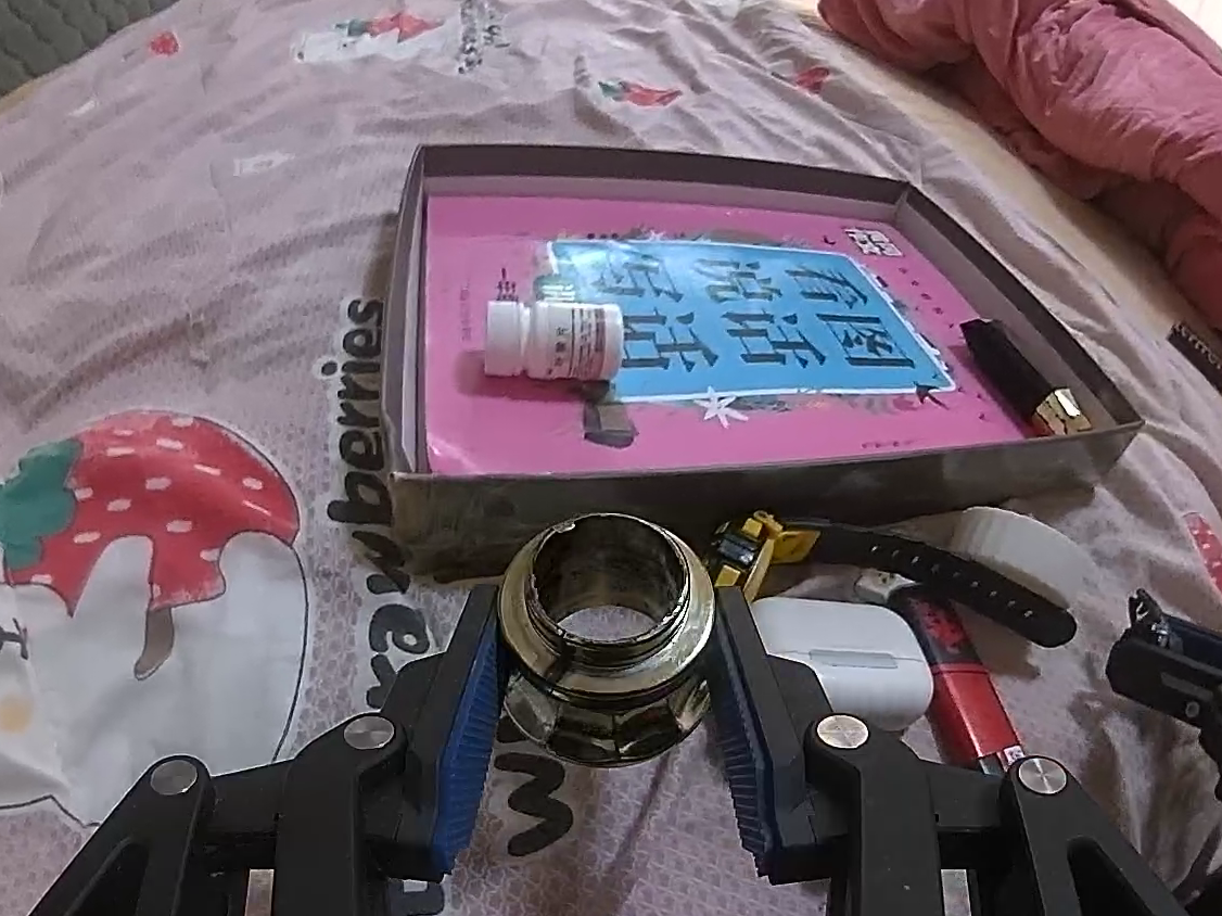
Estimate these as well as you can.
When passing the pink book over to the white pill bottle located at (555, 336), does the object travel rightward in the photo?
no

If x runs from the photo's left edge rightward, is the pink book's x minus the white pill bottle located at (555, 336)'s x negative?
no

